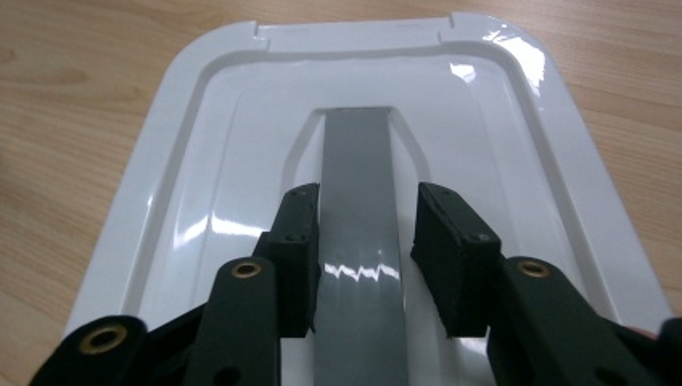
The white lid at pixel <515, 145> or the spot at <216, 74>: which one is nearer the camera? the white lid at pixel <515, 145>
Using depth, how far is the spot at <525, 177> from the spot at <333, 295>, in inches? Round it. ~3 in
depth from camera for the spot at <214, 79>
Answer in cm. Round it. ~16 cm
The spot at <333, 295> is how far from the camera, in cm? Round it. ~9 cm
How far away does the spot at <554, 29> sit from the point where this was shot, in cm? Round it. ~17 cm
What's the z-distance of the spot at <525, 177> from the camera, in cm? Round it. ~13 cm
